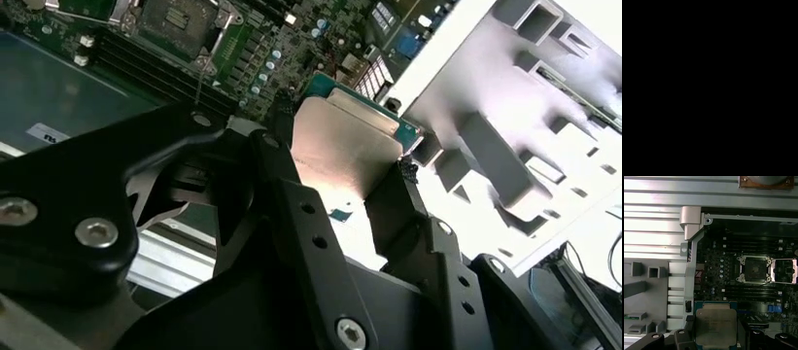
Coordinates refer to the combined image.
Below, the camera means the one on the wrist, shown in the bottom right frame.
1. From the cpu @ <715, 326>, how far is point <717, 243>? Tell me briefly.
The Euclidean distance from the cpu @ <715, 326> to point <717, 243> measures 0.267 metres.
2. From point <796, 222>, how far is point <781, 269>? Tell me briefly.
The Euclidean distance from point <796, 222> to point <781, 269> measures 0.174 metres.
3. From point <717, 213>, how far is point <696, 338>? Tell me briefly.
The Euclidean distance from point <717, 213> to point <696, 338> measures 0.190 metres.
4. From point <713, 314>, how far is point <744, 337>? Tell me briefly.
The Euclidean distance from point <713, 314> to point <744, 337> measures 0.041 metres.
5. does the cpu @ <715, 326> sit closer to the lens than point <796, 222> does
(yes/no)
yes
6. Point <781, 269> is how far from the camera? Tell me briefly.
In this image, the depth of point <781, 269> is roughly 0.392 metres.
